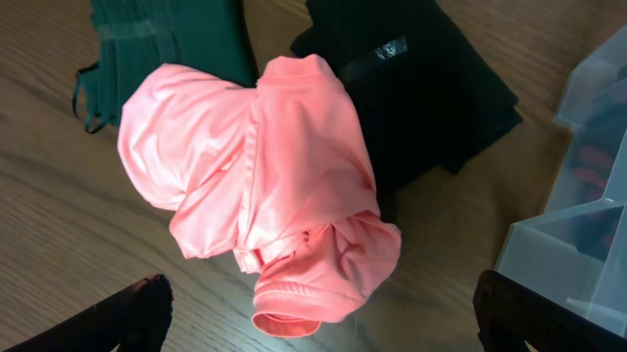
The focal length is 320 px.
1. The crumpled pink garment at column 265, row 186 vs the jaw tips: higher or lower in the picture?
In the picture, the crumpled pink garment at column 265, row 186 appears higher than the jaw tips.
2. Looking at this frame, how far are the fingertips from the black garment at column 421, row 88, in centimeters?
Approximately 20.7 centimeters.
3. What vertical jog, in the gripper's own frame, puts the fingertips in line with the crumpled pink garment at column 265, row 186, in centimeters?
It's 3.3 centimeters down.
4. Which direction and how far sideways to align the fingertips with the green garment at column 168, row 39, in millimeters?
Probably 127 millimeters left.
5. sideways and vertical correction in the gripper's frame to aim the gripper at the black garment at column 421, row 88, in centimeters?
Shift 8.5 centimeters right and 2.4 centimeters up.
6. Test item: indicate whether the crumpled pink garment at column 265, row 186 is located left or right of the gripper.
Confirmed: left.
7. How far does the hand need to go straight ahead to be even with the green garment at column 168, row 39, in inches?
8.9 inches from the fingertips.
